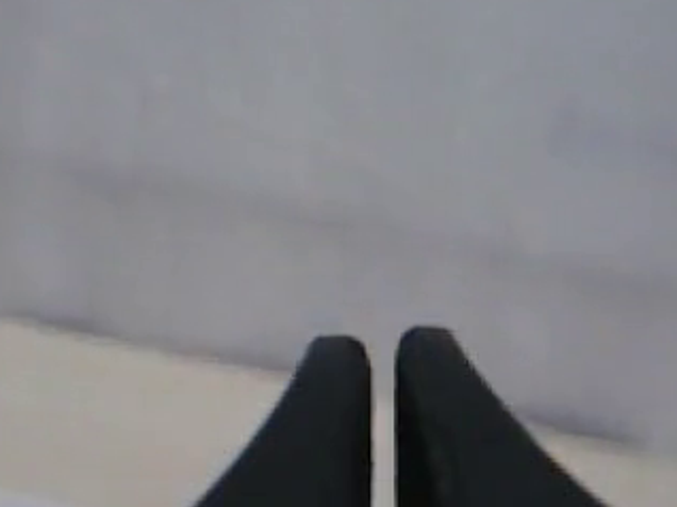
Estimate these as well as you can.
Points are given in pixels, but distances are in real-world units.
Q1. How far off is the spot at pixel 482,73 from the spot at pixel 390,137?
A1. 7.1 centimeters

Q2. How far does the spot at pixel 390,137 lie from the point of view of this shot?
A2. 67.5 centimeters

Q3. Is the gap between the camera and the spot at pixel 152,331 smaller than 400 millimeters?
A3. nope

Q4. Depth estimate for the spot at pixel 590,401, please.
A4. 71.1 centimeters

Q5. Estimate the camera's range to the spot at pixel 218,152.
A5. 68.3 centimeters

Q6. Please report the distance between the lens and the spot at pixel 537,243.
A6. 67.5 centimeters

